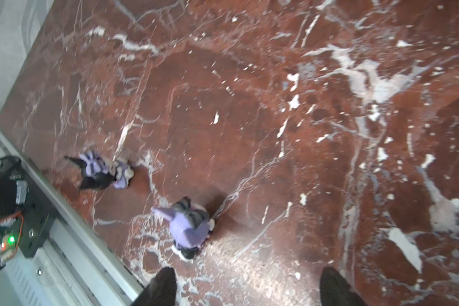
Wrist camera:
<question>Claim one: the lilac figurine near (191, 224) sits left of the black-and-lilac figurine near (105, 173). Claim two: the lilac figurine near (191, 224) sits right of the black-and-lilac figurine near (105, 173). Which claim is false, the first claim or the second claim?</question>
<answer>the first claim</answer>
<question>To swap the lilac figurine near (191, 224) and the black-and-lilac figurine near (105, 173), which way should someone at the camera slide the black-and-lilac figurine near (105, 173), left or right?</question>
<answer>right</answer>
